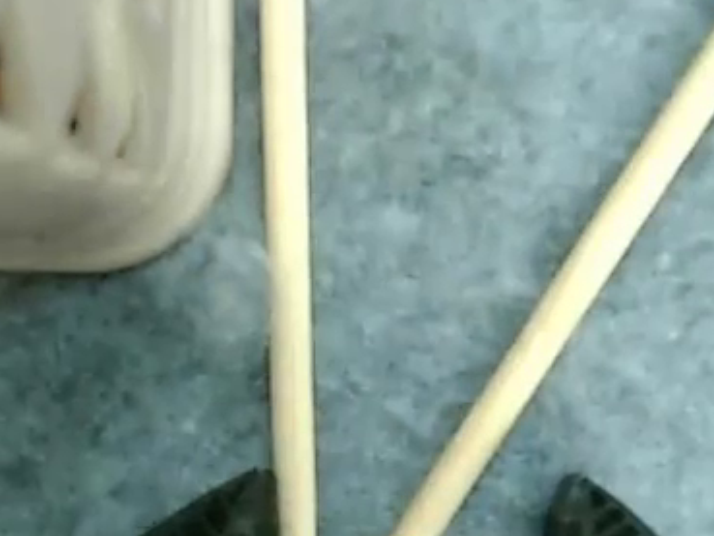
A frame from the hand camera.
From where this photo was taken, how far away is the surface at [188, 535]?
Looks like 0.110 m.
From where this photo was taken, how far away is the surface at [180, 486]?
Looks like 0.143 m.
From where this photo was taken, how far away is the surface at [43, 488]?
Looks like 0.144 m.
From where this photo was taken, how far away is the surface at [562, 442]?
Looks like 0.138 m.
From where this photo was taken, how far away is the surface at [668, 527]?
Looks like 0.137 m.
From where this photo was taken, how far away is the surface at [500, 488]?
Looks like 0.139 m.
